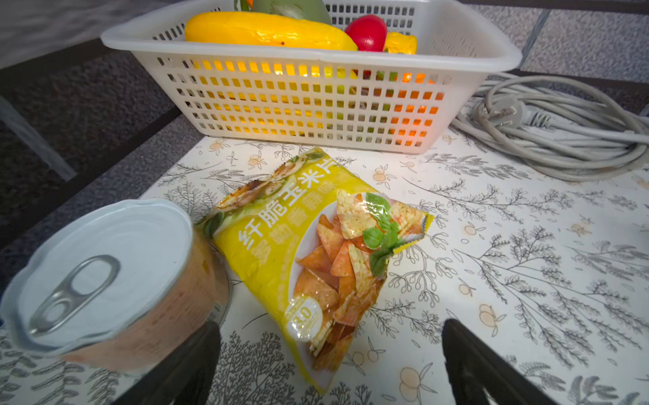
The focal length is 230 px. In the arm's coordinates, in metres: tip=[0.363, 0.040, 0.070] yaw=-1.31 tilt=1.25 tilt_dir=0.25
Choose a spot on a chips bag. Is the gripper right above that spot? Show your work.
Chips bag: at (316, 252)
Spot straight below the gripper: (327, 351)
Gap right in the picture ~ -0.007 m
Gap up in the picture ~ 0.044 m
Picture right, in the arm's axes = (cos(yaw), sin(yaw)) = (cos(-1.31), sin(-1.31)) = (0.258, -0.966)
Picture up, in the arm's axes = (-sin(yaw), cos(yaw)) = (0.966, 0.258)
Move = gap right * picture right + gap up * picture up = -0.007 * (0.258, -0.966) + 0.044 * (0.966, 0.258) = (0.041, 0.018) m
New position = tip + move = (0.363, 0.040) + (0.041, 0.018) = (0.404, 0.058) m
Length of the move = sqrt(0.041**2 + 0.018**2) = 0.045 m
Lined up (within 0.02 m)? 0.045 >= 0.02, so no
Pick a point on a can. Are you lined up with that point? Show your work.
Can: at (105, 273)
Spot straight below the gripper: (327, 351)
Gap right in the picture ~ -0.102 m
Gap up in the picture ~ 0.020 m
Picture right, in the arm's axes = (cos(yaw), sin(yaw)) = (cos(-1.31), sin(-1.31)) = (0.258, -0.966)
Picture up, in the arm's axes = (-sin(yaw), cos(yaw)) = (0.966, 0.258)
Move = gap right * picture right + gap up * picture up = -0.102 * (0.258, -0.966) + 0.020 * (0.966, 0.258) = (-0.007, 0.104) m
New position = tip + move = (0.363, 0.040) + (-0.007, 0.104) = (0.356, 0.144) m
Length of the move = sqrt((-0.007)**2 + 0.104**2) = 0.104 m
Lined up (within 0.02 m)? 0.104 >= 0.02, so no
